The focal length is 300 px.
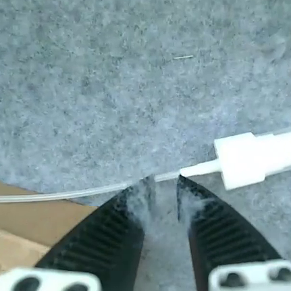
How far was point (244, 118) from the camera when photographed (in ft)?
0.442

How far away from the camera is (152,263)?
16.9cm

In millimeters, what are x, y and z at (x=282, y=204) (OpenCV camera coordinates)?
(67, 29, 146)

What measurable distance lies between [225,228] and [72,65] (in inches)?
3.79

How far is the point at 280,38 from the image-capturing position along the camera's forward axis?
0.122m

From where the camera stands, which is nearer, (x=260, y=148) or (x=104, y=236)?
(x=104, y=236)

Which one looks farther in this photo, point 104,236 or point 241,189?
point 241,189

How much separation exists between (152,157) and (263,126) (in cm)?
5.3

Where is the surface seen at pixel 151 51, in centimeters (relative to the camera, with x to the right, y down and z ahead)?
(0.3, -4.1, 13.1)

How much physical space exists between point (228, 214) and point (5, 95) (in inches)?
4.57

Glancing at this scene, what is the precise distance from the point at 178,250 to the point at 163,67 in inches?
3.78

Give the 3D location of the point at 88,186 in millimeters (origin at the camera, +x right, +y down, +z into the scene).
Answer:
(-29, 21, 158)

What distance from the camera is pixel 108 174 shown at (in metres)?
0.154

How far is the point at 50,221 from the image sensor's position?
0.142m

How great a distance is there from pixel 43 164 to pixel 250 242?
11.2cm

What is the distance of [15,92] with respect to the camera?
0.147m

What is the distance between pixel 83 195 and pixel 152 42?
0.084 metres

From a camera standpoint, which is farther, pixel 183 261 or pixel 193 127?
pixel 183 261

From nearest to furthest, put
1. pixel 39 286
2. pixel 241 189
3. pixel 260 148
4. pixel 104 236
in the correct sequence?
pixel 39 286 → pixel 104 236 → pixel 260 148 → pixel 241 189

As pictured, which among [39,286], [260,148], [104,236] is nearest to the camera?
[39,286]

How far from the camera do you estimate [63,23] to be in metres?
0.133

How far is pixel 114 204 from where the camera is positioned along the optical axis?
112mm

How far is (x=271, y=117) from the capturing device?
13.3 cm
